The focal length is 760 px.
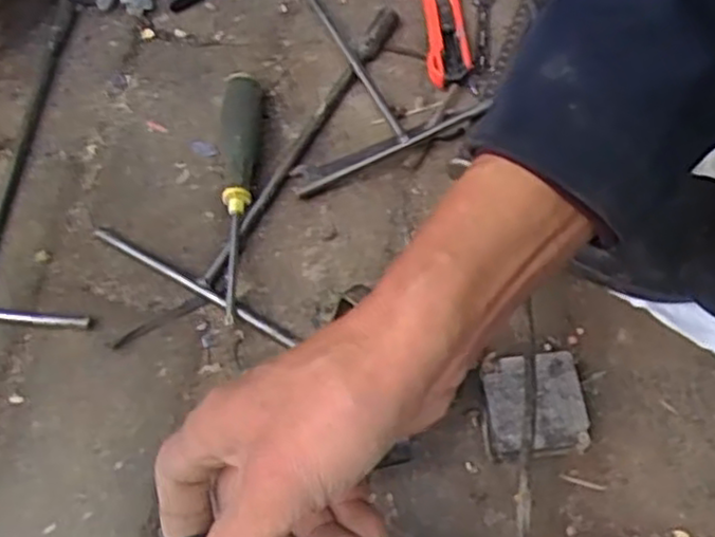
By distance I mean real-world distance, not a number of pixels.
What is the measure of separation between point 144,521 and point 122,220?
227 mm

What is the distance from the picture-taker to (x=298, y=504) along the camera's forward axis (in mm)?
262

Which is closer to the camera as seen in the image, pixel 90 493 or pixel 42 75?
pixel 90 493

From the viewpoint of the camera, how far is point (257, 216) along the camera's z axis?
0.575 m

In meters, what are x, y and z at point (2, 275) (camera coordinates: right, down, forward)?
(-0.258, 0.005, 0.554)

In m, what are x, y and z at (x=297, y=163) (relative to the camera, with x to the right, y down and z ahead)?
(-0.047, -0.083, 0.599)

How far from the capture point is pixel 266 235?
0.573 m

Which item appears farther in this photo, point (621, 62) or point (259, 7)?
point (259, 7)

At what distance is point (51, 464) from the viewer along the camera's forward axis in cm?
49.5

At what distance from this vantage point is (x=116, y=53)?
0.668 metres

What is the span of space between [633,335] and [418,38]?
0.314m

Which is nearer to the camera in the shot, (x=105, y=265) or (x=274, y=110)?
(x=105, y=265)

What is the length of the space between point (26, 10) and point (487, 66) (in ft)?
1.340

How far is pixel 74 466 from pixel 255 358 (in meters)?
0.135

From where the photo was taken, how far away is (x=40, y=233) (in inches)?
22.69

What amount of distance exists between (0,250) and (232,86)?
215 millimetres

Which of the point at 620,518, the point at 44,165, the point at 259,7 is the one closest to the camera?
the point at 620,518

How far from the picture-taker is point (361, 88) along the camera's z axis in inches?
25.08

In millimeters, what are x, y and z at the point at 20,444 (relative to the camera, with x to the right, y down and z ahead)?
(-222, 116, 502)

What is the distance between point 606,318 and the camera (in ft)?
1.773

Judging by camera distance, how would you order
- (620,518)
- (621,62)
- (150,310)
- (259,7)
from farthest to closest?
(259,7), (150,310), (620,518), (621,62)

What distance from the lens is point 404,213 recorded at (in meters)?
0.578

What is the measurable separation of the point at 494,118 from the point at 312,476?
14.7 centimetres
